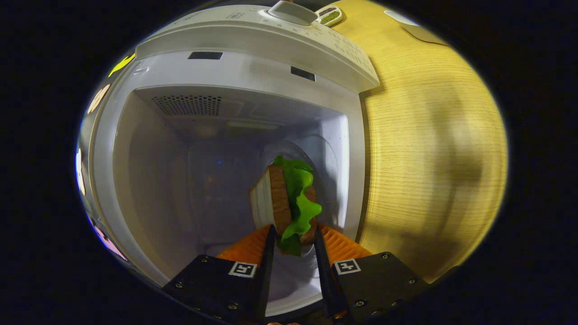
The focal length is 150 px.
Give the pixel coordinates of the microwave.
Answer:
[253, 49]

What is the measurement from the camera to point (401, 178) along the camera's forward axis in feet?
0.384

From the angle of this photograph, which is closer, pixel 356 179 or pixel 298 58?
pixel 298 58

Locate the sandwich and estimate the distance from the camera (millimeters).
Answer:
[289, 198], 125 millimeters

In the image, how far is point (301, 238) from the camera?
0.110 m

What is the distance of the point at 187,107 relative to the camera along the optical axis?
0.088 meters

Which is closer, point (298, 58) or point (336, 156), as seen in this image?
point (298, 58)

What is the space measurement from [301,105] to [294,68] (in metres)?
0.036

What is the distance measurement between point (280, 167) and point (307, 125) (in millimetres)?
66

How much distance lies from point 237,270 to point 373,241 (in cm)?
16.6

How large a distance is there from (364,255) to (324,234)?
4.5cm

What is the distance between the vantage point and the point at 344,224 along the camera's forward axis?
0.433 ft

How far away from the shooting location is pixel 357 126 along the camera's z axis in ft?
0.425

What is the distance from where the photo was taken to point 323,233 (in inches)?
4.43

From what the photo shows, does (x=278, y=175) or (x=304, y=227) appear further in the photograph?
(x=278, y=175)

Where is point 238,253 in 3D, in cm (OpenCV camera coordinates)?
(-3.4, 6.7, 7.5)

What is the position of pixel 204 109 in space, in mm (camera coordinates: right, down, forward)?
(-74, -55, 100)

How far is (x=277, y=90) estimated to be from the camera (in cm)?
8.4

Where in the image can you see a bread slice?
(259, 202)

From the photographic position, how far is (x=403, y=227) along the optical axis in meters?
0.107
